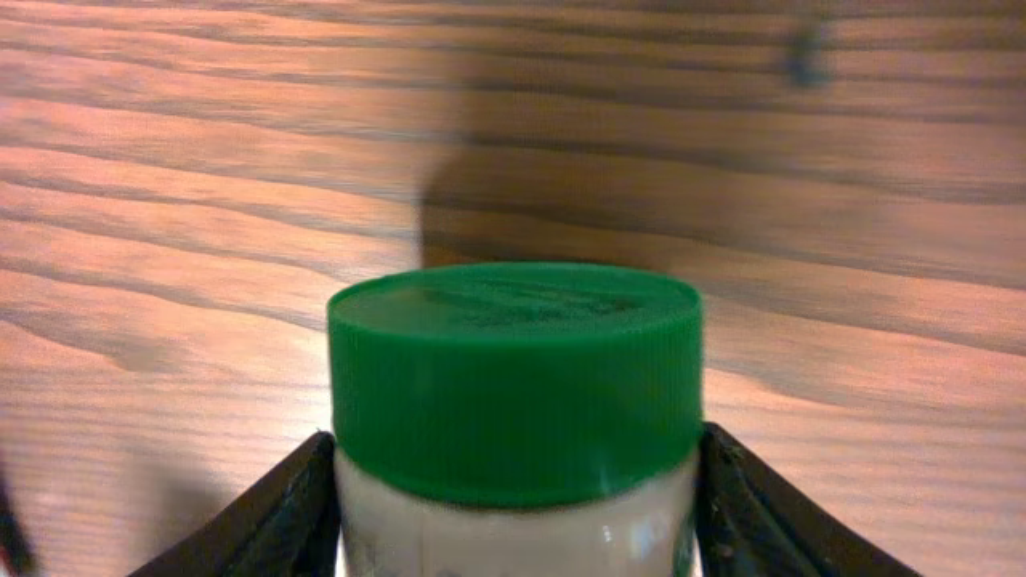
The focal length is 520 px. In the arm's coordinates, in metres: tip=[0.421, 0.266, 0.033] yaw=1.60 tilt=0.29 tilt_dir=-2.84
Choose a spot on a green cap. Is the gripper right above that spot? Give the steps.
Green cap: pixel (518, 366)
Spot straight below the gripper: (520, 398)
Gap right in the picture ≈ 0.004 m
Gap up in the picture ≈ 0.029 m
Picture right, in the arm's axes = (cos(yaw), sin(yaw)) = (cos(1.60), sin(1.60)) = (-0.029, 1.000)
Picture up, in the arm's axes = (-sin(yaw), cos(yaw)) = (-1.000, -0.029)
Move = gap right × picture right + gap up × picture up = 0.004 × (-0.029, 1.000) + 0.029 × (-1.000, -0.029) = (-0.029, 0.003) m
Goal = tip + move = (0.421, 0.266) + (-0.029, 0.003) = (0.392, 0.269) m
Length of the move = √((-0.029)² + 0.003²) = 0.029 m
Lined up (within 0.02 m)? 0.029 ≥ 0.02, so no
